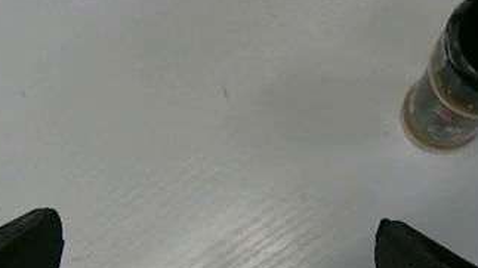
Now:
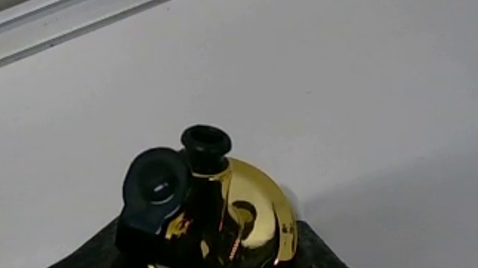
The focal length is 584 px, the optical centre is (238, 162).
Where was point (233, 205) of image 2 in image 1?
moved
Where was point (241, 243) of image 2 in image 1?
moved
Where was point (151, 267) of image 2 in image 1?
moved
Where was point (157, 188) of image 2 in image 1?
moved
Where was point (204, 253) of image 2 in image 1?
moved
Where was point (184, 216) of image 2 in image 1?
moved
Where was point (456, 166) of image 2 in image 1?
out of view
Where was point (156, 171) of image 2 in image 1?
moved
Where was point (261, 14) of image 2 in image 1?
out of view
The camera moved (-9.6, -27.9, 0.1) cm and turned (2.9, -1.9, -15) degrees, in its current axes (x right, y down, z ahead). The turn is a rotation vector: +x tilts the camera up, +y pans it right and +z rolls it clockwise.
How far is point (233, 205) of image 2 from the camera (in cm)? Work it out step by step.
In image 1: it moved, so can't triangulate
Depth ≈ 12.3 cm
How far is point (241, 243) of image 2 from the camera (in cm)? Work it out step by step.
In image 1: it moved, so can't triangulate
Depth ≈ 12.2 cm
